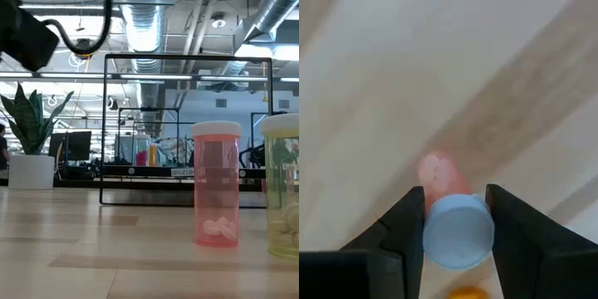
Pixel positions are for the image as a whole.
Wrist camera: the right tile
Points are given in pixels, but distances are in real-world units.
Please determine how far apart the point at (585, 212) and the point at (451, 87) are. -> roughly 11.9 cm
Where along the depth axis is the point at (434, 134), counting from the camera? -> The point at (434, 134) sits about 16.5 cm away.
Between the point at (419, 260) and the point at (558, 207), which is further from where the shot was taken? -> The point at (558, 207) lies farther out.
